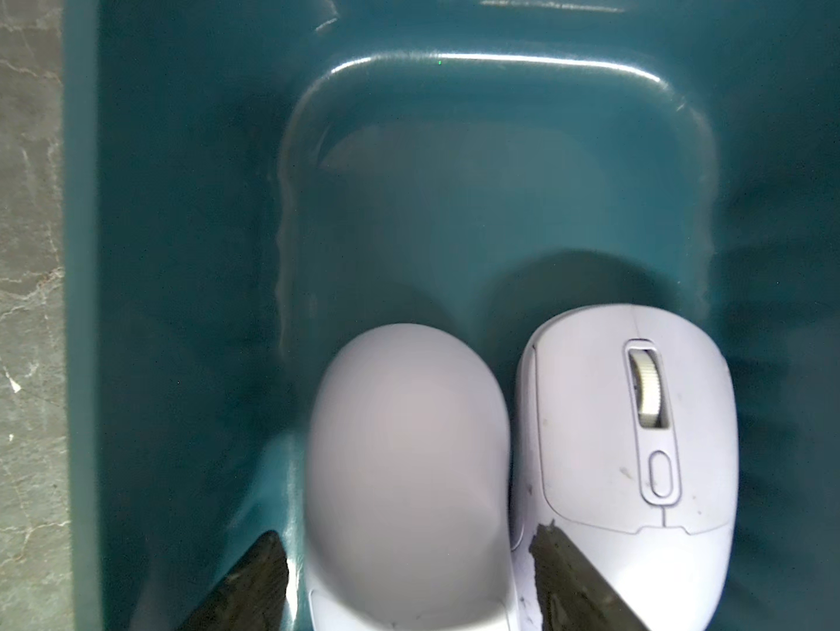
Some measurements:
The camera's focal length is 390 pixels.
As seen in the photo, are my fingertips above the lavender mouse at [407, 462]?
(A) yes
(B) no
B
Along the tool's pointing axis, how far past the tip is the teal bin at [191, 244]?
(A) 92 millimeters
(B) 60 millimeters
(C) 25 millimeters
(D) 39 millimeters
C
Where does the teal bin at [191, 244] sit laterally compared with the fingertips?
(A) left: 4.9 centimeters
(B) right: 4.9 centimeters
A
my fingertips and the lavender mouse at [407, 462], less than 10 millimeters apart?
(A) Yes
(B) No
B
